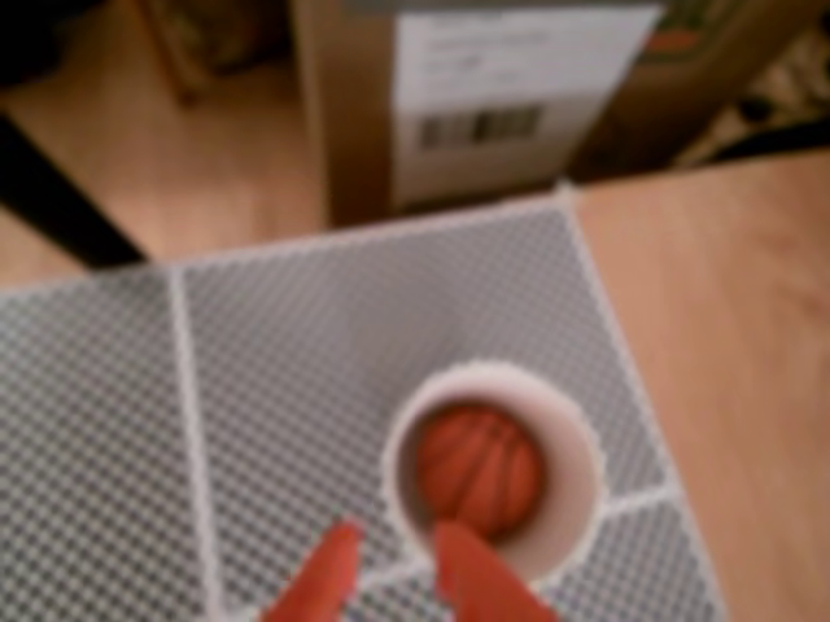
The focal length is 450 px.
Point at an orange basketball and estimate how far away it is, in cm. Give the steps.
Pixel: (479, 469)
Edges: (416, 447), (544, 491)
Apparent span = √((544 - 416)² + (491 - 447)²) = 135 px
True span ≈ 6.6 cm
Depth = focal length × true span / apparent span = 450 × 6.6 / 135 = 22.0 cm
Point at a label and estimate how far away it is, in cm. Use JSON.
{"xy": [481, 105], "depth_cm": 41.3}
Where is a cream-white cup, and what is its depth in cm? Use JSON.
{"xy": [577, 449], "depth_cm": 19.7}
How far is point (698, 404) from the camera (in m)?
0.307
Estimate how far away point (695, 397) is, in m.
0.309
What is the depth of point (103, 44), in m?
0.898
